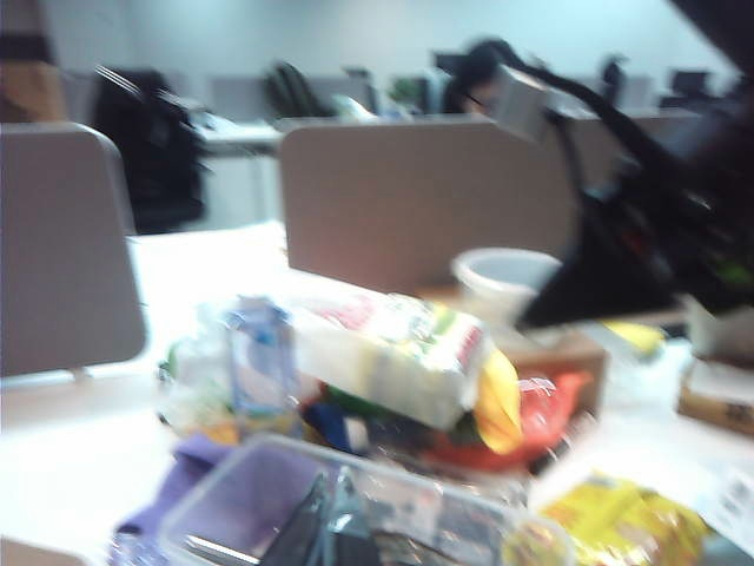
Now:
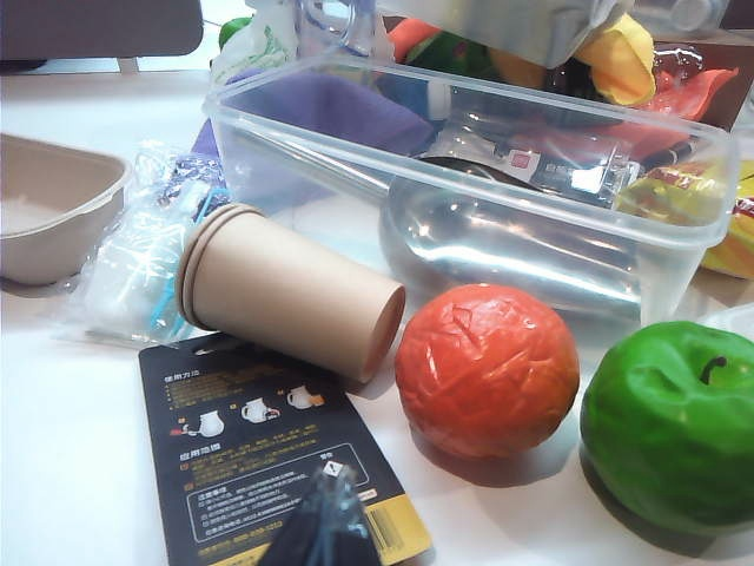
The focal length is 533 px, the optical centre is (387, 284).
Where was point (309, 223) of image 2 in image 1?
out of view
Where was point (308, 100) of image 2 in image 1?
[245, 474]
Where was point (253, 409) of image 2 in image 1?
out of view
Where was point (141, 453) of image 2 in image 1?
out of view
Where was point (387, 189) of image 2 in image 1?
out of view
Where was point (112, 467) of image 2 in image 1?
out of view
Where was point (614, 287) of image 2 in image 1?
out of view
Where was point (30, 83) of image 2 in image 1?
out of view
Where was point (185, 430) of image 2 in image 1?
out of view
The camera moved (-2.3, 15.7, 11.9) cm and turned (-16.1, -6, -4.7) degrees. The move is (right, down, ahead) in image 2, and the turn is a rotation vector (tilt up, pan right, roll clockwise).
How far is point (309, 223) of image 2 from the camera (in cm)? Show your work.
Match in image 1: out of view, so can't triangulate
Depth ≈ 32.6 cm
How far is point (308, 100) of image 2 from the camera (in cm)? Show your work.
Match in image 1: (245, 474)
Lens distortion: small
With the camera's turn undone = (245, 474) rotated by (16.1, 6, 4.7) degrees = (302, 306)
Disparity in y = 306 - 100 = 206 px
Pixels from centre = 306 - 284 = 22 px
Depth = (focal length * move down - pixels from centre * move ahead) / disparity = (533 * 15.7 - 22 * 11.9) / 206 = (8368.1 - 261.8) / 206 = 8106.3 / 206 = 39.4 cm
